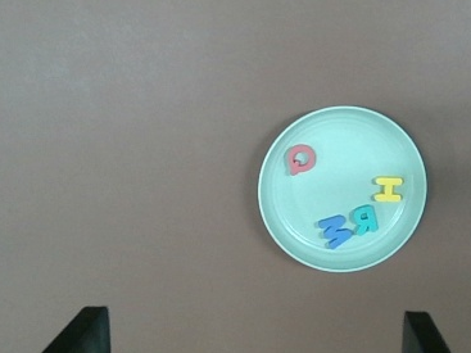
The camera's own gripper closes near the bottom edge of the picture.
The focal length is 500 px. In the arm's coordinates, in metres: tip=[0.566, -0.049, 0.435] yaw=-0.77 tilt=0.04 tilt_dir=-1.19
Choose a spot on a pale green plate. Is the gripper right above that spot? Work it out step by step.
Pale green plate: at (280, 208)
Going straight down, the gripper lands at: (267, 164)
Gap right in the picture ≈ 0.015 m
Gap up in the picture ≈ -0.057 m
Picture right, in the arm's axes = (cos(yaw), sin(yaw)) = (cos(-0.77), sin(-0.77)) = (0.718, -0.696)
Picture up, in the arm's axes = (-sin(yaw), cos(yaw)) = (0.696, 0.718)
Move = gap right * picture right + gap up * picture up = 0.015 * (0.718, -0.696) + (-0.057) * (0.696, 0.718) = (-0.029, -0.051) m
Goal = tip + move = (0.566, -0.049) + (-0.029, -0.051) = (0.537, -0.100) m
Distance to move = sqrt((-0.029)^2 + (-0.051)^2) = 0.059 m
Lined up (within 0.02 m)? 0.059 >= 0.02, so no
